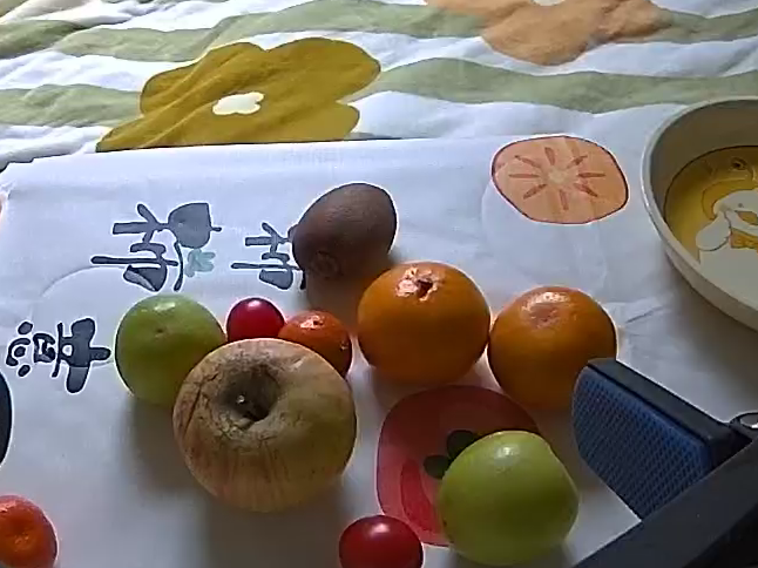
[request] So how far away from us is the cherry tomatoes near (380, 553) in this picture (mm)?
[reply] about 311 mm
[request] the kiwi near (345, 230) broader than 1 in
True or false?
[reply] true
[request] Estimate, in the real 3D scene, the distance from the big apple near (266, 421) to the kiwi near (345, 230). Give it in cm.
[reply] about 14 cm
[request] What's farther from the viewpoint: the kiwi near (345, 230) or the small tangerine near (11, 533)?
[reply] the kiwi
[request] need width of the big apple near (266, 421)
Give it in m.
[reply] about 0.07 m
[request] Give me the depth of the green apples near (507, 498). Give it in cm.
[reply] about 30 cm
